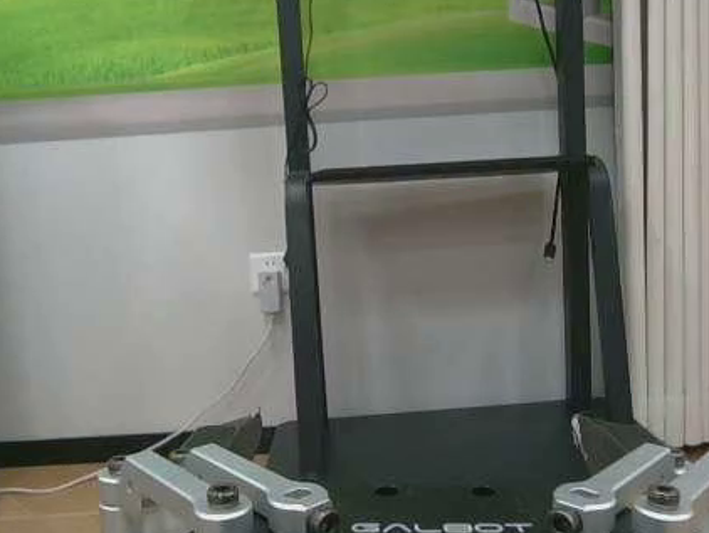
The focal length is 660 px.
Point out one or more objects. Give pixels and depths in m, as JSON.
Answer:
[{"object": "TV stand", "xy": [446, 170], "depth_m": 1.045}]

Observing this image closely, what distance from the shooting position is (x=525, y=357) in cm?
137.5

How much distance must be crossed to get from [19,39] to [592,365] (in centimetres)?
130.3

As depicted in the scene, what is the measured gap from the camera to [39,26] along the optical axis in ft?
4.360

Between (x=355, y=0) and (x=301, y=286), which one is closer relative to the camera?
(x=301, y=286)

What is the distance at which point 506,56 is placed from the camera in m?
1.308

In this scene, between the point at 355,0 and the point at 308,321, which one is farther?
the point at 355,0

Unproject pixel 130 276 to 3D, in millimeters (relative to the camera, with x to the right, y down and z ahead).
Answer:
(-463, 22, 1382)

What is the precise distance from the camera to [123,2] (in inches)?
51.95

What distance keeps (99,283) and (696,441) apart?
122.8 centimetres

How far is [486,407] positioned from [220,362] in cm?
56.3

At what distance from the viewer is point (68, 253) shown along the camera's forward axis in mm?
1380

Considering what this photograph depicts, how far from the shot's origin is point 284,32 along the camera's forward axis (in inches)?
46.58

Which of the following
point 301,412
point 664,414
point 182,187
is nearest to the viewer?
point 301,412

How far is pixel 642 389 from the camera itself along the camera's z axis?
4.028 ft

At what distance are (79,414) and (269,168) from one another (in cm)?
66.3

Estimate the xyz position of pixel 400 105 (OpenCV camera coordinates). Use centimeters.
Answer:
(9.4, -32.5, 132.7)

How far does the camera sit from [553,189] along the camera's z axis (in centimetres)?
133.6
